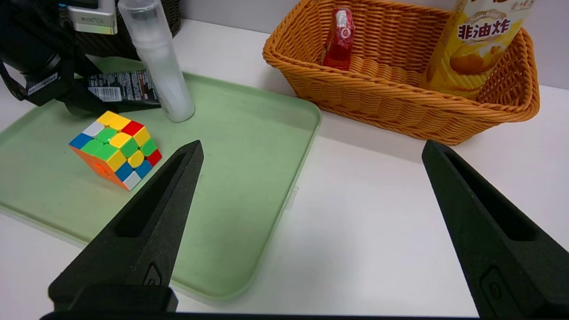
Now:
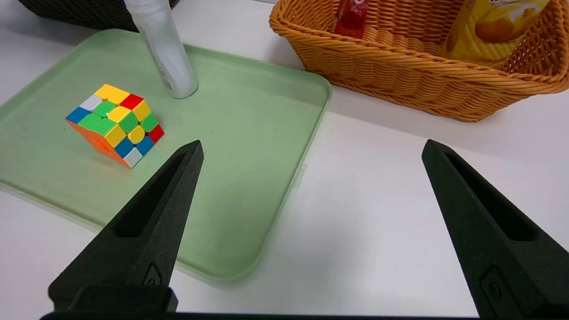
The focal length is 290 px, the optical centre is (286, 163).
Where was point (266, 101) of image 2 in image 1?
[260, 126]
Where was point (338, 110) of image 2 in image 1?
[327, 135]
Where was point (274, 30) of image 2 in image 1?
[268, 62]
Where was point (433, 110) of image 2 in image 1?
[415, 134]
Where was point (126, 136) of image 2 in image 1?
[126, 160]
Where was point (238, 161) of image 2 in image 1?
[233, 183]
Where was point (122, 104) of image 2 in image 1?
[123, 130]
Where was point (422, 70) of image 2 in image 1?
[404, 99]
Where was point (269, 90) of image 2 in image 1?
[263, 115]
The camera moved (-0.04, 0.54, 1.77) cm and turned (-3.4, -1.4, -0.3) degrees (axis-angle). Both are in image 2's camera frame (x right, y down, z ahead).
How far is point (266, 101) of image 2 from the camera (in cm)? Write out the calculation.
Same point in image 1: (260, 126)
Lens distortion: small
Corrected for the turn = (260, 126) rotated by (3.4, 1.4, 0.3) degrees = (267, 108)
Parallax in y = 108 - 101 = 7 px, too small to triangulate
Depth by eye ~ 36.8 cm
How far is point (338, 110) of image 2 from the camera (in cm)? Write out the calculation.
Same point in image 1: (327, 135)
Lens distortion: small
Corrected for the turn = (327, 135) rotated by (3.4, 1.4, 0.3) degrees = (335, 118)
Parallax in y = 118 - 110 = 8 px, too small to triangulate
Depth by eye ~ 36.0 cm
